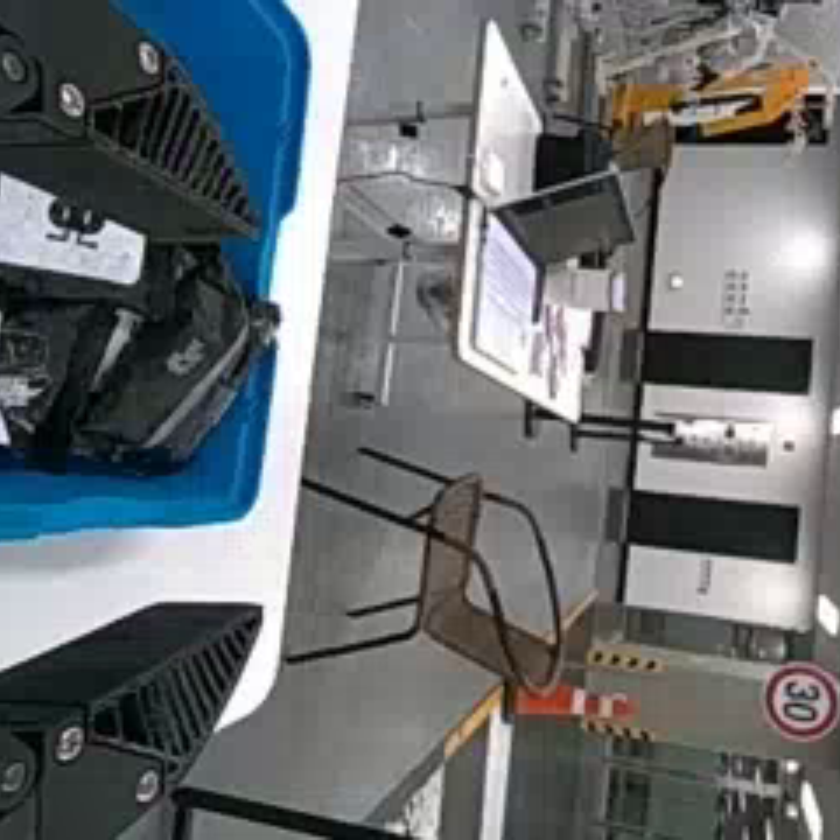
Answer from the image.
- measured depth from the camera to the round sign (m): 4.53
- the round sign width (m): 0.43
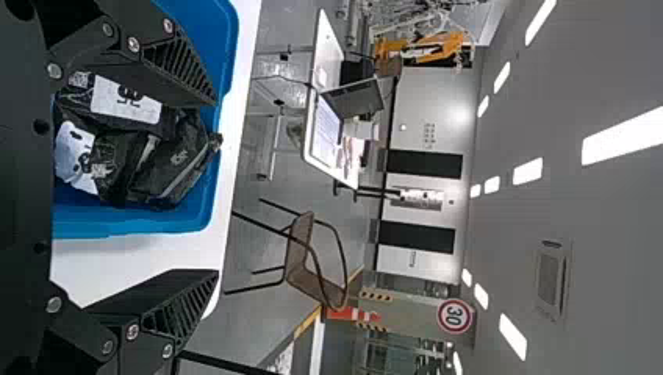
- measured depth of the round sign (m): 4.54
